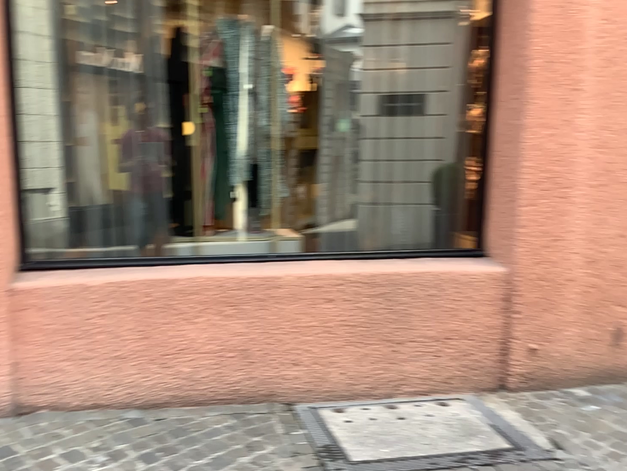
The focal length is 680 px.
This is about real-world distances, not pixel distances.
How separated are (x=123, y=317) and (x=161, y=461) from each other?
0.73 metres

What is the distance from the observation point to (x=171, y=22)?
350 cm

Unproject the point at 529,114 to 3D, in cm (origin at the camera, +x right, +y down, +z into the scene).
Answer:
(105, -58, 333)

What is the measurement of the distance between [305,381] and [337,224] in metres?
0.89

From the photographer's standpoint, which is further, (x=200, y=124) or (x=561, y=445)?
(x=200, y=124)

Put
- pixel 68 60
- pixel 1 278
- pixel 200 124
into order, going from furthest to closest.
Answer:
1. pixel 200 124
2. pixel 68 60
3. pixel 1 278

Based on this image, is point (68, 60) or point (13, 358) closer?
point (13, 358)

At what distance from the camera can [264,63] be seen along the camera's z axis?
3734 millimetres

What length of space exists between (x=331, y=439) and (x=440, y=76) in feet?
6.67

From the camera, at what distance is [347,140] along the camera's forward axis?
12.0ft

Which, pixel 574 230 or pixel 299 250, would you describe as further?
pixel 299 250

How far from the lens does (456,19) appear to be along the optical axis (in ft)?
12.2

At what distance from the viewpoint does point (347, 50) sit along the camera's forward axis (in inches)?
142

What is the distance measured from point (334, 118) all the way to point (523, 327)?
1456mm

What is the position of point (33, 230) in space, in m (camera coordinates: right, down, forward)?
(-1.39, -0.02, 3.36)

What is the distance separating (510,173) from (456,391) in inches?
44.6

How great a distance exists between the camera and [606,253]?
3.54 meters

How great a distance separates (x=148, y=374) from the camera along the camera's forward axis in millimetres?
3095

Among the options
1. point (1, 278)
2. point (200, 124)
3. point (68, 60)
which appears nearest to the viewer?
point (1, 278)

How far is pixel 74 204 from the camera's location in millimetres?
3372

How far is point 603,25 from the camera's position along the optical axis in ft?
11.0

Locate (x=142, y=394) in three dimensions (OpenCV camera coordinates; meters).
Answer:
(-0.79, 0.73, 3.09)

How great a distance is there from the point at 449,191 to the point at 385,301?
2.81 ft
